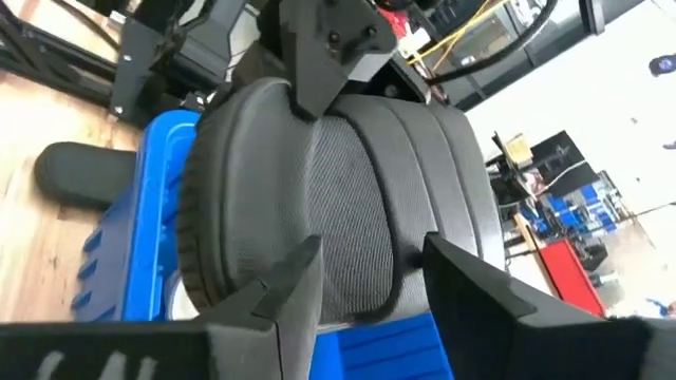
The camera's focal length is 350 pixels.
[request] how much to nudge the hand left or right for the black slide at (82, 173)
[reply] 31 cm left.
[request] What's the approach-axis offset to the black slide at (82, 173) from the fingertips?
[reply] 27 cm from the fingertips.
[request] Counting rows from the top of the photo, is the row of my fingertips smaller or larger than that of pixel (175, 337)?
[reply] The row number is smaller for the fingertips.
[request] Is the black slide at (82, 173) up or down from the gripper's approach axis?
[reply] It's down in the gripper's frame.
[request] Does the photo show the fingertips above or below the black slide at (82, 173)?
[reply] In the photo, the fingertips are below the black slide at (82, 173).
